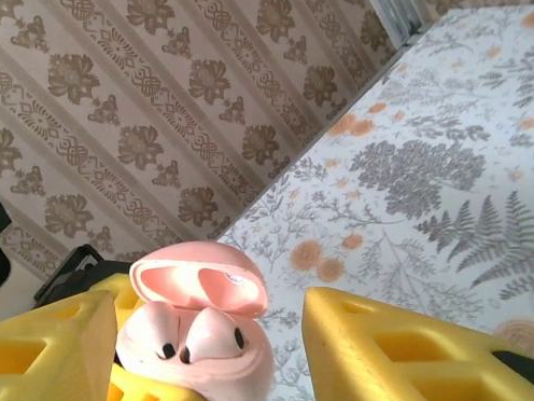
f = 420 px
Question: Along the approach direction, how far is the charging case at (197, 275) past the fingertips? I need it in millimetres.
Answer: 30 millimetres

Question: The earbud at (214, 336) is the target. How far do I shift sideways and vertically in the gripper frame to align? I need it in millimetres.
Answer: 2 millimetres right; 24 millimetres down

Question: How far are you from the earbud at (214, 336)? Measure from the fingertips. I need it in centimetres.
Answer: 2.7 centimetres

